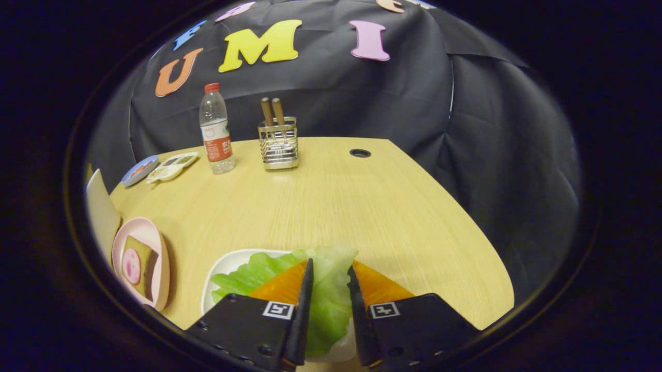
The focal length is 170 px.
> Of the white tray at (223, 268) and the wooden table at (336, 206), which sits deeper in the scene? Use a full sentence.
Of the white tray at (223, 268) and the wooden table at (336, 206), the more distant from the viewpoint is the wooden table.
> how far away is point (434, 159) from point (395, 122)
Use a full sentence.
Between point (395, 122) and point (434, 159), the distance is 12.0 inches.
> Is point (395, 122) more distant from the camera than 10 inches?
yes
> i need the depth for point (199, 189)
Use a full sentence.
Point (199, 189) is at a depth of 10.7 inches.
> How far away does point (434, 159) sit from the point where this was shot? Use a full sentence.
From the viewpoint of this photo, point (434, 159) is 29.0 inches away.
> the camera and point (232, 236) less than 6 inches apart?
no
